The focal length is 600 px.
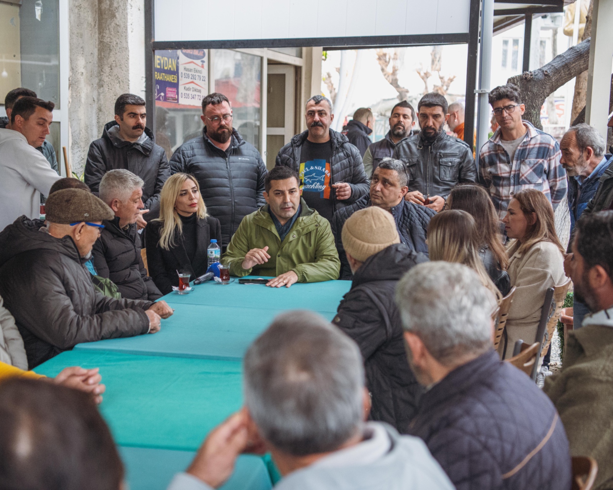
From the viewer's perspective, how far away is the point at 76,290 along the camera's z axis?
274 centimetres

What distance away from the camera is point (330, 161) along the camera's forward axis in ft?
16.6

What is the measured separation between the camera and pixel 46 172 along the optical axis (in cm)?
404

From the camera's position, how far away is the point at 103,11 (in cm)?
610

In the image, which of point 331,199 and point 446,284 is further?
point 331,199

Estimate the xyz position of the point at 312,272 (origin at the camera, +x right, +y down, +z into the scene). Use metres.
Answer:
(0.04, 0.19, 4.07)

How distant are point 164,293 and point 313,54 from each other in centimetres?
723

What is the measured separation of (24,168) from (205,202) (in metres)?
1.47

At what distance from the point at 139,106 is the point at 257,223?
1.54 m

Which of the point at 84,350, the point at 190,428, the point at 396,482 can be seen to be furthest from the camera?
the point at 84,350

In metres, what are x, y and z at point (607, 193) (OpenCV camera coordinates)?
(1.90, -0.32, 3.79)

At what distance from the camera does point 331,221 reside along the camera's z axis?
16.1 feet

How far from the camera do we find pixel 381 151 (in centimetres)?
626

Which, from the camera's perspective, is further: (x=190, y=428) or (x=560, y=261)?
(x=560, y=261)

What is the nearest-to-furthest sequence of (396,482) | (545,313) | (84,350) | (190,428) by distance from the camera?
(396,482), (190,428), (84,350), (545,313)

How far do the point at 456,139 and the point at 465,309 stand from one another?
12.6ft

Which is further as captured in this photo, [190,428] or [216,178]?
[216,178]

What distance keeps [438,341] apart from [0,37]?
5.55 metres

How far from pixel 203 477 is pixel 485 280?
6.63 feet

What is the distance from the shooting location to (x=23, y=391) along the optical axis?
0.85 meters

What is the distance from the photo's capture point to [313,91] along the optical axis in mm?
10688

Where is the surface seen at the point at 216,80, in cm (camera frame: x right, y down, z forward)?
(-135, -246, 897)

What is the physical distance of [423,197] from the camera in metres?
4.82
